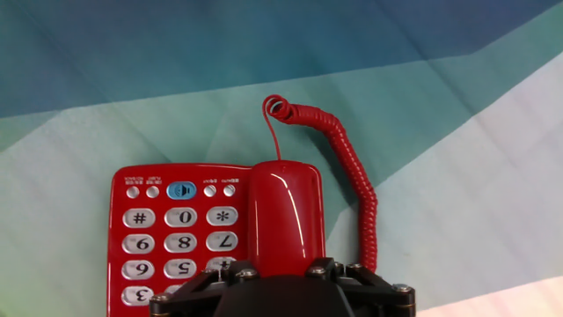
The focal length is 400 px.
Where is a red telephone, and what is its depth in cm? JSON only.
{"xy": [202, 216], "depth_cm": 29.1}
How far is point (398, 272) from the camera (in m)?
0.34
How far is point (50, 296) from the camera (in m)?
0.32
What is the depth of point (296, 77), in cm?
32.1
